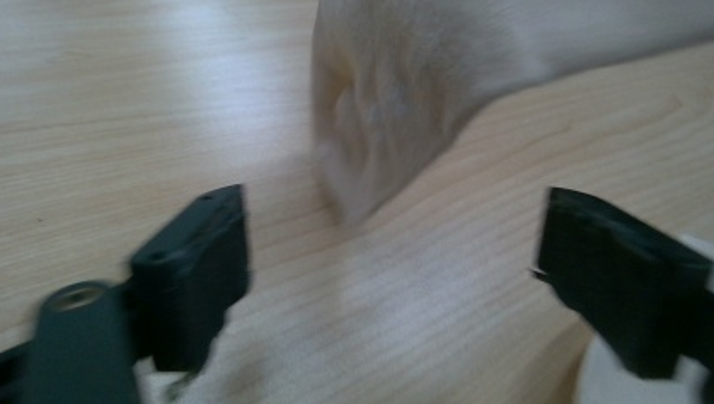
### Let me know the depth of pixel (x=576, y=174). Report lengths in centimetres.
It's 21.0 cm away.

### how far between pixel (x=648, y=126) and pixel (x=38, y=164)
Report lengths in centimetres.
I'd say 35.9 cm.

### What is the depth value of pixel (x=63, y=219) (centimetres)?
It's roughly 14.1 cm from the lens.

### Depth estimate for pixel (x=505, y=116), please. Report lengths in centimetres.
Close to 23.8 cm.

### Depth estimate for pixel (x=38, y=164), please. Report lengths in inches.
Looks like 6.1 in.

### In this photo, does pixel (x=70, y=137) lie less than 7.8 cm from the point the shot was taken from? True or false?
False

